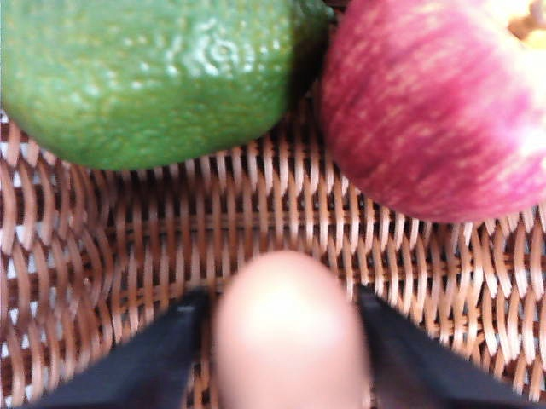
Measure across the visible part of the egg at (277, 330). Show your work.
True span ≈ 4.1 cm
Endpoints: (213, 330), (363, 330)
Span in pixels = 363 − 213 = 150 px
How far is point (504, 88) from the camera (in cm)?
6.6
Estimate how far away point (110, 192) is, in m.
0.13
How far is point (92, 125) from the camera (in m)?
0.09
